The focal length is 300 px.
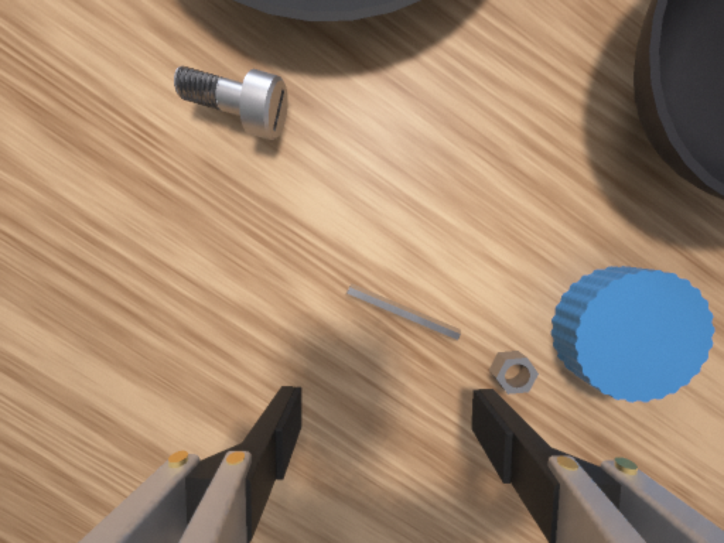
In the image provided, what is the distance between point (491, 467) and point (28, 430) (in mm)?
226

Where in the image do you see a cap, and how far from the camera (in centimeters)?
[632,331], 12.1 centimeters

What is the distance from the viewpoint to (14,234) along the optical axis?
0.136 m

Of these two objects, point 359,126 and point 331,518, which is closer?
point 359,126

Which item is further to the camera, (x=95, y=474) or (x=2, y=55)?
(x=95, y=474)

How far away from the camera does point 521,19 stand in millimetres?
123

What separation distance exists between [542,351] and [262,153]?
0.154 m

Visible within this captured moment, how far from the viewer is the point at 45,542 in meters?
0.154

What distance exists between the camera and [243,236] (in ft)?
0.443

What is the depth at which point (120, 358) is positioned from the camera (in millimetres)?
142

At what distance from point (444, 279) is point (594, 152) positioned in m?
0.083

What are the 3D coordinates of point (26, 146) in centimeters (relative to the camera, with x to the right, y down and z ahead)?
(-14.6, -5.5, 13.2)

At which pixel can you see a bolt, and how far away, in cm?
(226,96), 11.2 cm

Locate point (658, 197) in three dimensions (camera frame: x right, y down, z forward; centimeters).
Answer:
(12.9, -3.2, 13.1)

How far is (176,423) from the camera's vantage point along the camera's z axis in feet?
0.479

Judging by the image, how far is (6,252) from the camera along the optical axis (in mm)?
137

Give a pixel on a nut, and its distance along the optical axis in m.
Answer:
(521,378), 0.137 m

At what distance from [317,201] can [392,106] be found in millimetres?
51

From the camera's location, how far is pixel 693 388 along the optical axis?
0.462 ft
